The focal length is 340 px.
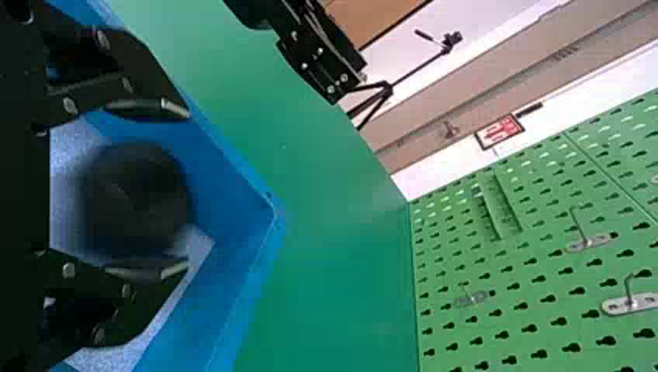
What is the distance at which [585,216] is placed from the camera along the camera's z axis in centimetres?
71.0

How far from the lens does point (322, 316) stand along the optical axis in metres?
0.498

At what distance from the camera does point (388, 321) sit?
66.0cm

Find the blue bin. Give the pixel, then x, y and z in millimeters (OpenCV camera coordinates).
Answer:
(239,272), at (-78, 71, 287)

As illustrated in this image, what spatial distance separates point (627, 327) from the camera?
52.0 centimetres

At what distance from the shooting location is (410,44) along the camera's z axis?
7.071ft

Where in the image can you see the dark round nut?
(134, 199)

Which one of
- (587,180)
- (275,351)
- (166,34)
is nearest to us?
(275,351)

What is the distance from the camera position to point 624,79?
113.2 cm

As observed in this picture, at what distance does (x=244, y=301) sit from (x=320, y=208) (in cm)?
39.4

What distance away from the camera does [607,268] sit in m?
0.603

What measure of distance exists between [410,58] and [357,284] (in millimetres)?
1950

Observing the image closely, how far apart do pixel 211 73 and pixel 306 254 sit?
0.338 m

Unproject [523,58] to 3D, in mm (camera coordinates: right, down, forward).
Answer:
(939, -638, 1615)

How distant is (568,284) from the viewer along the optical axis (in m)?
0.624

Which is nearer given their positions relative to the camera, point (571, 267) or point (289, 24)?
point (289, 24)

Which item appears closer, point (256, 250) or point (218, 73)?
point (256, 250)

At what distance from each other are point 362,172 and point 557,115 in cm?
81.1

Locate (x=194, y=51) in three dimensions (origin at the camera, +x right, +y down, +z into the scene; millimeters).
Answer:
(-223, -226, 547)
